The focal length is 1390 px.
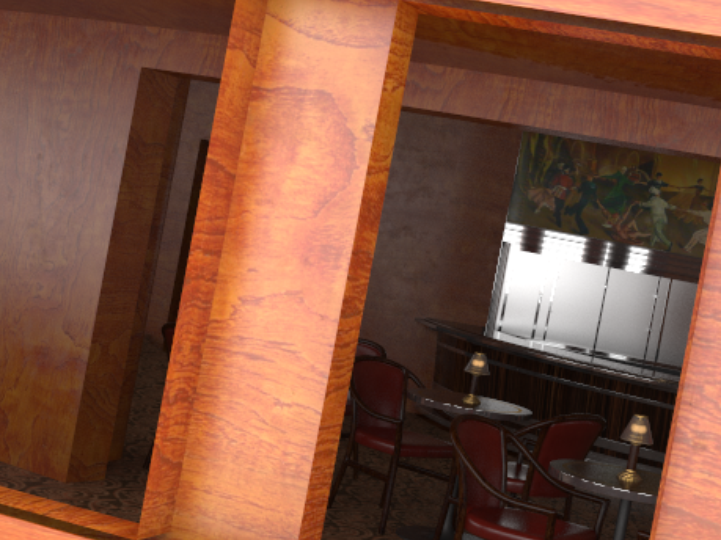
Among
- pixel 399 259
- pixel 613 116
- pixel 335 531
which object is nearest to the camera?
pixel 613 116

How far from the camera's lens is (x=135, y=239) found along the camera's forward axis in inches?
279

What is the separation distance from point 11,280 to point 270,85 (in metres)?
3.97

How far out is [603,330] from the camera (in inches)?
600

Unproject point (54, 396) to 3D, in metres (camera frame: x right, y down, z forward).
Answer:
(-1.49, 0.62, 7.07)

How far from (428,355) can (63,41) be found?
8.39 metres

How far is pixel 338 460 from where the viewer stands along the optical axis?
350 inches

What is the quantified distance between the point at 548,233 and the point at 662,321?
5.25 feet

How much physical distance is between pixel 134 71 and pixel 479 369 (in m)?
2.23

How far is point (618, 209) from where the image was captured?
15007mm

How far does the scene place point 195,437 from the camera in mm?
3721

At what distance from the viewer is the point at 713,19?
3.08 m

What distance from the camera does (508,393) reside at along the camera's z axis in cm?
1346

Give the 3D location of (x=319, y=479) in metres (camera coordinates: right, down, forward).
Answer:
(-0.10, 0.52, 3.49)

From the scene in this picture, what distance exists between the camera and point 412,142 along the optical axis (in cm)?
1504

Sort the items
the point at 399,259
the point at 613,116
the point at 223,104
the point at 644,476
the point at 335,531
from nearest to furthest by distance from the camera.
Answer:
the point at 223,104 < the point at 644,476 < the point at 613,116 < the point at 335,531 < the point at 399,259

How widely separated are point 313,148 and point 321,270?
32 centimetres

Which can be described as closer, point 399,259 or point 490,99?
point 490,99

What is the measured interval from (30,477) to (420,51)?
290 cm

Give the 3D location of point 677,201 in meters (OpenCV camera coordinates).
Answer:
(3.45, -0.75, 14.92)

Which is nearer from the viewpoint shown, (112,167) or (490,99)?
(490,99)

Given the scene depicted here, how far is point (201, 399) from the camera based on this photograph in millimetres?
3720
